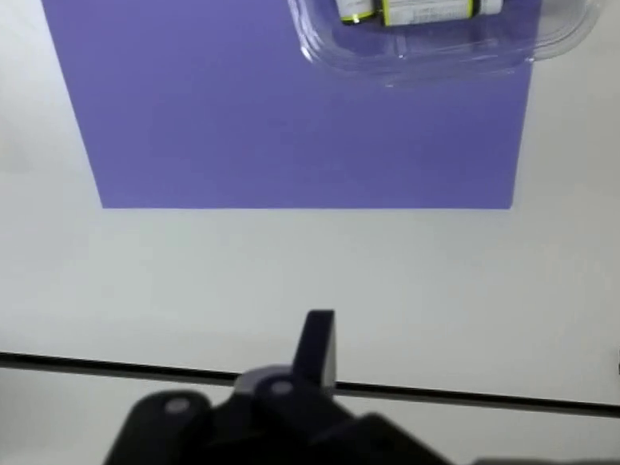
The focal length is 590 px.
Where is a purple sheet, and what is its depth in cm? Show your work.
Position in the image: (228, 127)
Endpoints: (70, 93), (526, 93)
Apparent size = 526 − 70 = 456 px
True size ≈ 32.8 cm
Depth = focal length × true size ÷ apparent size = 590 × 32.8 ÷ 456 = 42.4 cm
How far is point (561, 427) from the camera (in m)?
0.63
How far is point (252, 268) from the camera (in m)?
0.51
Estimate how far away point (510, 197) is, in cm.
48.0
